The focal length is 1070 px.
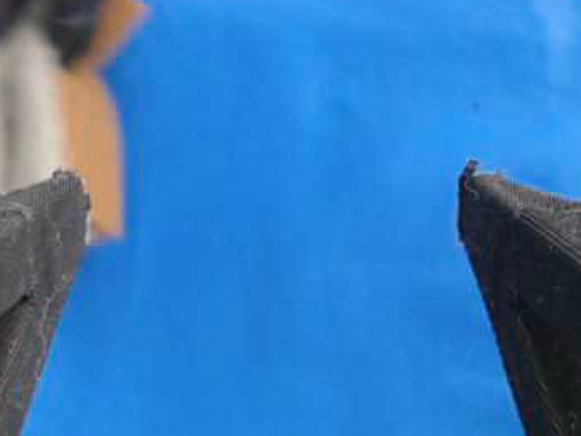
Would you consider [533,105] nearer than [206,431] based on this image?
No

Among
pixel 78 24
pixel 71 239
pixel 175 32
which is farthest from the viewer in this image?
pixel 175 32

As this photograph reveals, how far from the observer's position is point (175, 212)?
0.348 meters

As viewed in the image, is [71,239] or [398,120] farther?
[398,120]

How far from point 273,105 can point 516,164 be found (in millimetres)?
83

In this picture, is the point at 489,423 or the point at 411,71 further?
the point at 411,71

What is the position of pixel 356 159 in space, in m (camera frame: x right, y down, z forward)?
(0.022, -0.020, 0.356)

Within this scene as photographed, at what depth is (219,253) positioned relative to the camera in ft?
1.120

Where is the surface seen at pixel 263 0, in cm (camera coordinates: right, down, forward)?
(-1.0, -7.8, 38.3)

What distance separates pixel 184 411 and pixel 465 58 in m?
0.155

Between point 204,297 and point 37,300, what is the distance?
0.190m

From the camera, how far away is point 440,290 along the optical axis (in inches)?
13.20

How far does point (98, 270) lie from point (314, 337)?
2.81 inches

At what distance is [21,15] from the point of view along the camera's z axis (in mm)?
305

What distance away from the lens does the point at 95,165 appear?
30.8 cm

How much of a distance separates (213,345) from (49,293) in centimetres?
18.2

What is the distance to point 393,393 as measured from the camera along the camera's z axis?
32.2cm

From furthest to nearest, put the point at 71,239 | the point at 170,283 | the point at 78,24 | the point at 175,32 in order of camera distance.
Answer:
the point at 175,32 > the point at 170,283 > the point at 78,24 > the point at 71,239

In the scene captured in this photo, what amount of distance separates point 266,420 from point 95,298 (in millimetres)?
66

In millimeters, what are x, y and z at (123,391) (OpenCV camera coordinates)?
(-50, 52, 323)

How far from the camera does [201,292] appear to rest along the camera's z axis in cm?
33.6

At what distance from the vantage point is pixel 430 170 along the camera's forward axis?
35.4 cm

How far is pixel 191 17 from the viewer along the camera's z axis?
38.0cm
